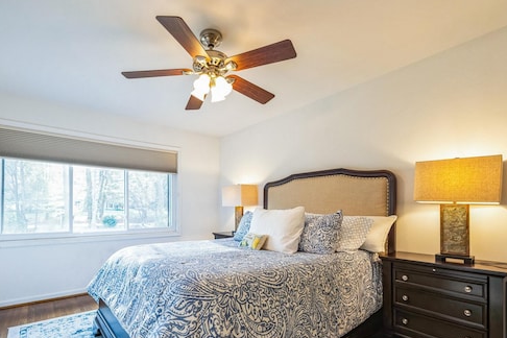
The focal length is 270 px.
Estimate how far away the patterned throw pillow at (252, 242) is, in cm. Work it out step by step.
Edges: (240, 241), (265, 243)
True span: about 23.4 cm
Span in pixels = sqrt((265 - 240)^2 + (243 - 241)^2) = 25 px
Depth = focal length * true span / span in pixels = 270 * 23.4 / 25 = 252.7 cm
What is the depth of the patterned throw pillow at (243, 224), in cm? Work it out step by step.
Edges: (251, 211), (236, 241)
True span: about 39.5 cm
Span in pixels = sqrt((251 - 236)^2 + (241 - 211)^2) = 34 px
Depth = focal length * true span / span in pixels = 270 * 39.5 / 34 = 313.7 cm
